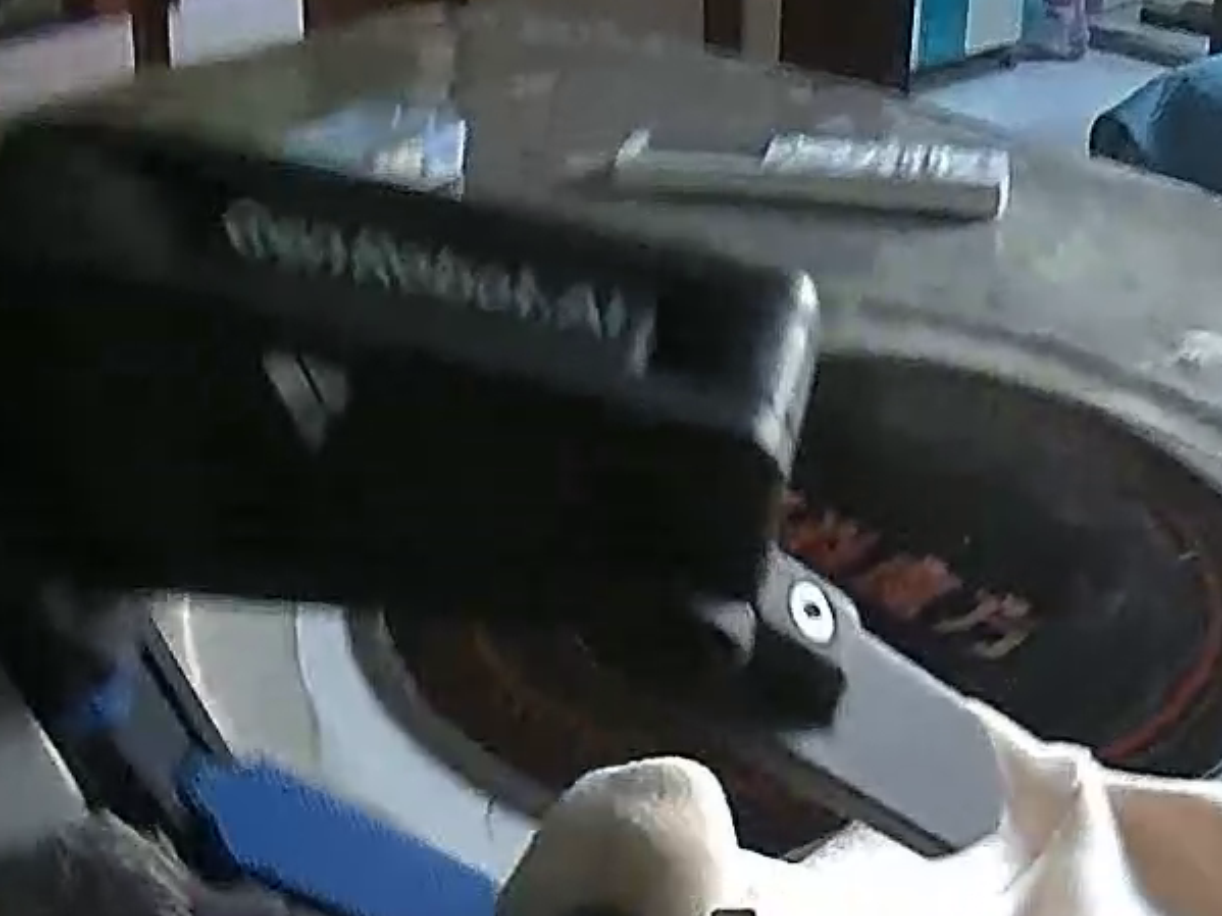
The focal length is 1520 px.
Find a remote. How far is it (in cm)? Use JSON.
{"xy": [866, 174], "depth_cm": 59.4}
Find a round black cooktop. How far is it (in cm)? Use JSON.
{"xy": [1037, 551], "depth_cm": 38.8}
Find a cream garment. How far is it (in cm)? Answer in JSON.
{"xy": [1127, 910], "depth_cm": 24.7}
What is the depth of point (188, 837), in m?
0.223
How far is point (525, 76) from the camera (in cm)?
77.1
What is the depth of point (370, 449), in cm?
14.7
